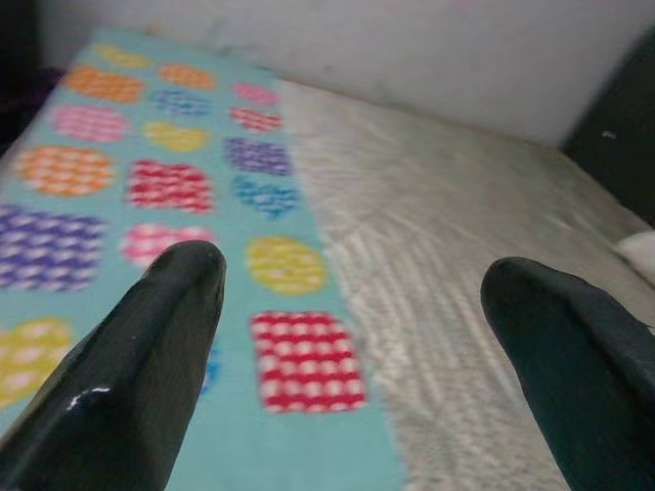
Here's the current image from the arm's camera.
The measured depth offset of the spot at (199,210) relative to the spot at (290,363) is 6.4 inches.
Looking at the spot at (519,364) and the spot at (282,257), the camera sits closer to the spot at (519,364).
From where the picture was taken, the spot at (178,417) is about 3.0 inches away.
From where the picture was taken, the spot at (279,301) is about 23.0 inches away.
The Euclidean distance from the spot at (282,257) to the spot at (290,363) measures 7.7 inches.
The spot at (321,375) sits 20.2 inches from the camera.
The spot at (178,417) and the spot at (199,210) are 24.9 inches apart.
